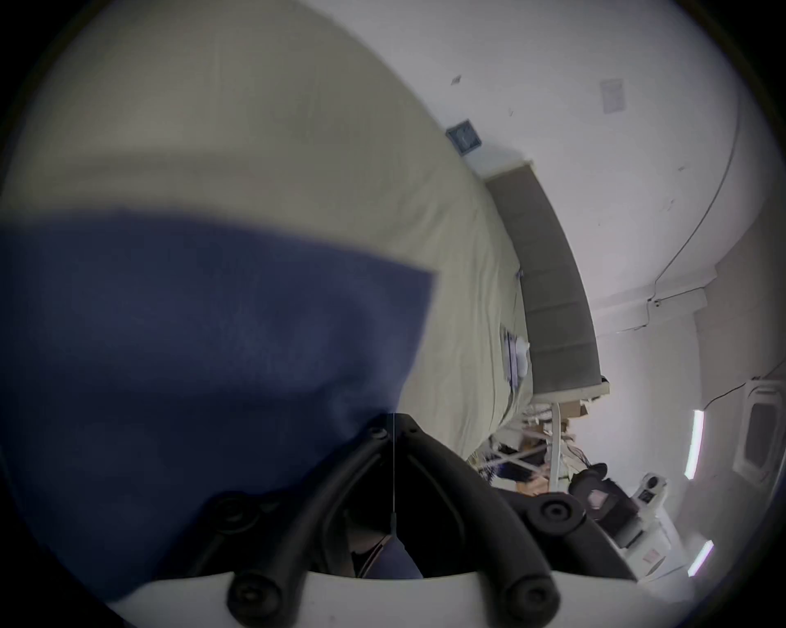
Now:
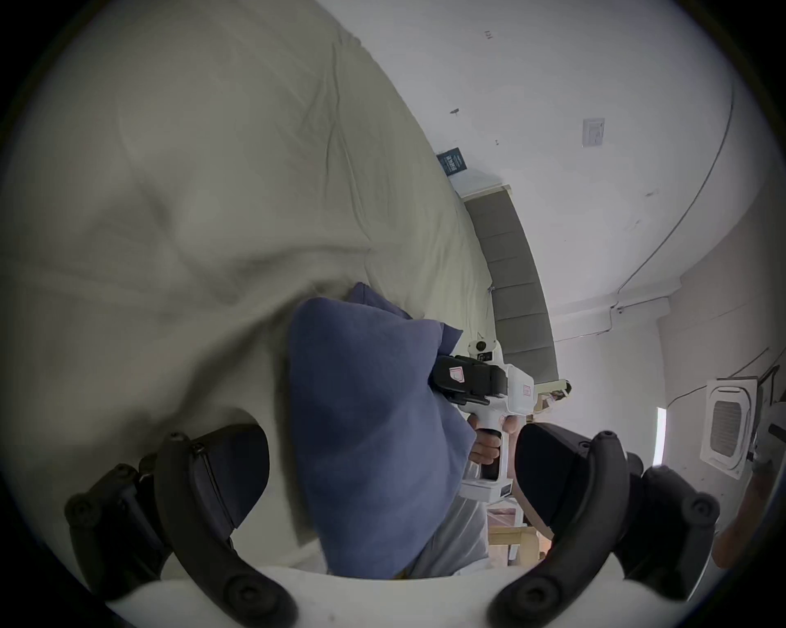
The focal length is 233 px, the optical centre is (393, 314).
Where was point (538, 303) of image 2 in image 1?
[576, 290]
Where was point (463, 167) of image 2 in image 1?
[478, 142]
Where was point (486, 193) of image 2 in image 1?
[507, 170]
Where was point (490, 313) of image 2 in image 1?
[520, 304]
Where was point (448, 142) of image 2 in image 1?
[456, 115]
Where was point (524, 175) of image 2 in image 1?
[546, 148]
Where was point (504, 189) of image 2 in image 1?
[526, 164]
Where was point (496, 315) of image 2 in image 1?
[527, 305]
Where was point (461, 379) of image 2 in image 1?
moved
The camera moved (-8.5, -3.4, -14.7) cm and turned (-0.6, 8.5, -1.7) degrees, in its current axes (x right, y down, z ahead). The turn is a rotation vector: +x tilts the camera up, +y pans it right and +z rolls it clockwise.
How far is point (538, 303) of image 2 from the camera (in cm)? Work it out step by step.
Match in image 1: (576, 290)
Lens distortion: too large to triangulate
Estimated depth ≈ 98.5 cm
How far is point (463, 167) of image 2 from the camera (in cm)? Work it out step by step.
Match in image 1: (478, 142)
Lens distortion: too large to triangulate
Estimated depth ≈ 112.5 cm
